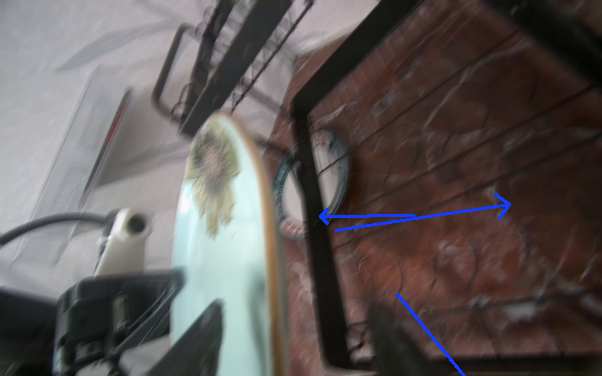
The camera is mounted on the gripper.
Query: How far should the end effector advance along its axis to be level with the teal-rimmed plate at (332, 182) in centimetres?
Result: Looks like 26.7 centimetres.
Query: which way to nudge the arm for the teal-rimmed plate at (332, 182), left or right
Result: Looks like right.
